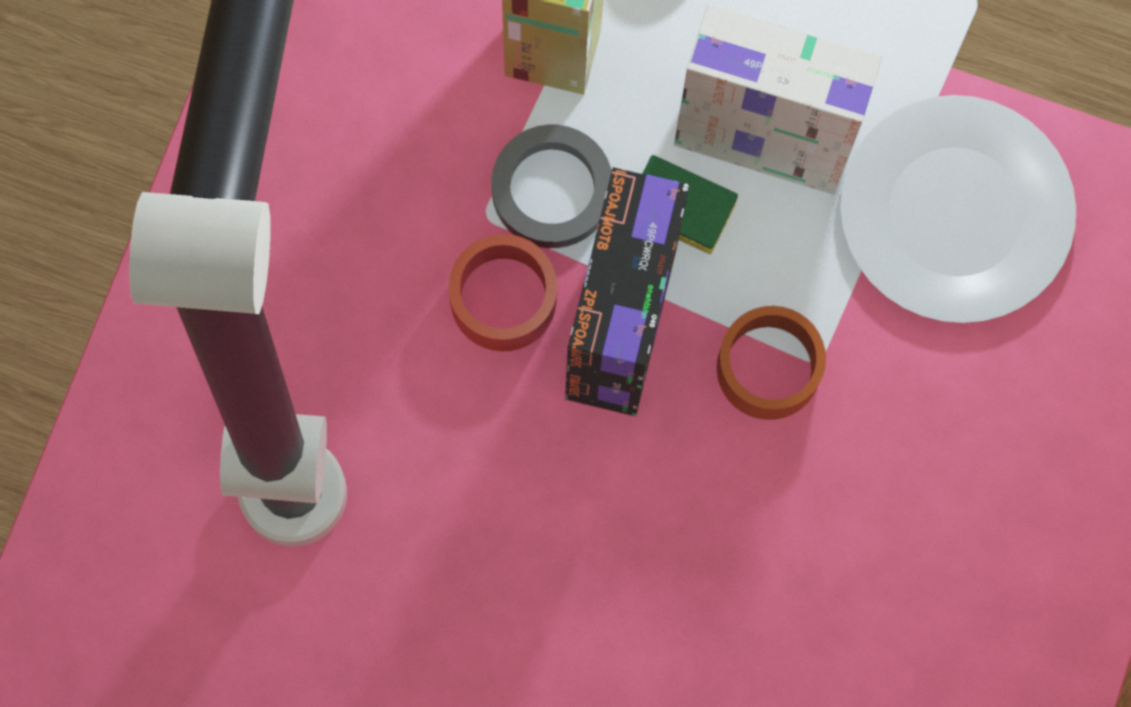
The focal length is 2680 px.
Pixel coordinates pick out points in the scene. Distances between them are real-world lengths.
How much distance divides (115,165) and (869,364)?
1238 millimetres

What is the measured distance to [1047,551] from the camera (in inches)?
92.71

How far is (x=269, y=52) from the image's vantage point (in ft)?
5.73

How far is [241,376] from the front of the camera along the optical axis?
1.86 m

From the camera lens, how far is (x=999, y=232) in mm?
2414

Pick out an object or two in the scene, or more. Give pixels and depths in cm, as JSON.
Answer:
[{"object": "plate", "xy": [958, 209], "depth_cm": 241.8}]

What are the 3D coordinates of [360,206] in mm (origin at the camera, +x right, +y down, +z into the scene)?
(-185, -133, 2418)

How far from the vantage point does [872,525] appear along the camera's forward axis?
2.36 metres

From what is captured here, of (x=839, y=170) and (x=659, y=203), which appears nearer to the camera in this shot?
(x=659, y=203)

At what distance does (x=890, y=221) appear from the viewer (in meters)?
2.42

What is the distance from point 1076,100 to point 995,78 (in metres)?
0.10

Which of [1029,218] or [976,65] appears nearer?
[1029,218]

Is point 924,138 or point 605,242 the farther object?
point 924,138

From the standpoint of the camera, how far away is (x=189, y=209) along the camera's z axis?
5.433 ft

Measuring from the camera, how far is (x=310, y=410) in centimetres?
237.6

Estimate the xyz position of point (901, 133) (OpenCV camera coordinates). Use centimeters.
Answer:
(30.5, -19.9, 242.4)

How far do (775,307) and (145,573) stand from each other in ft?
1.97

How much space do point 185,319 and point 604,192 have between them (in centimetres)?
71.7
